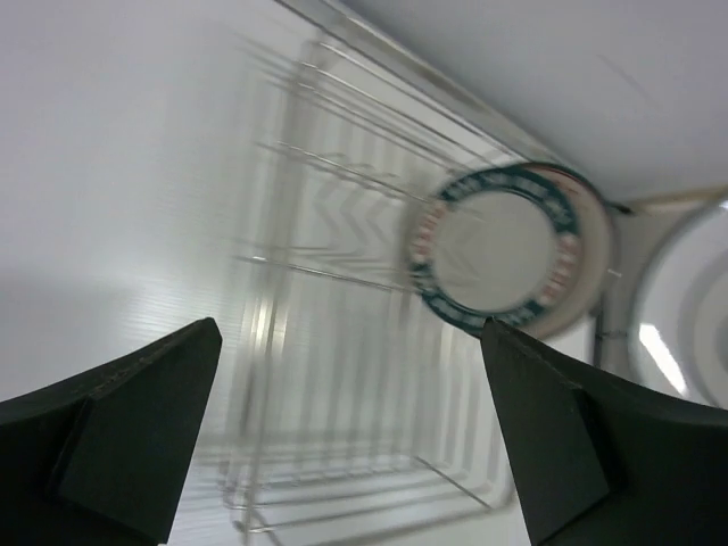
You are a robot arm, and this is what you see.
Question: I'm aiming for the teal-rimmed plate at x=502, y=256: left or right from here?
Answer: Right.

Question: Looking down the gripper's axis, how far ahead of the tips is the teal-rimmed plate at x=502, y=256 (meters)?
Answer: 0.232 metres.

